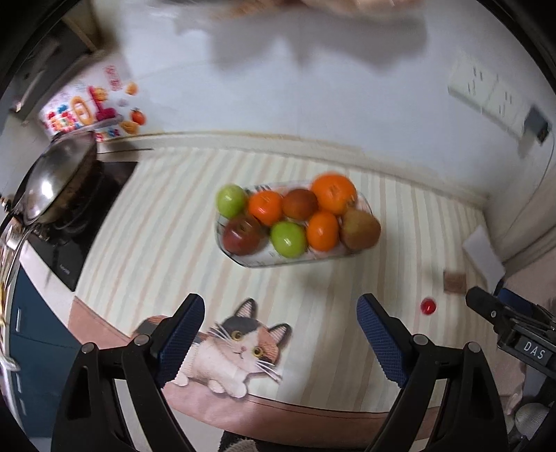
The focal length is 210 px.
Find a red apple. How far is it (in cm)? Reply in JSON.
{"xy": [242, 236], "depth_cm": 30.5}
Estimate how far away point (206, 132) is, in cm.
45.8
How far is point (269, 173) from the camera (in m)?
0.443
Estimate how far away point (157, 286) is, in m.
0.333
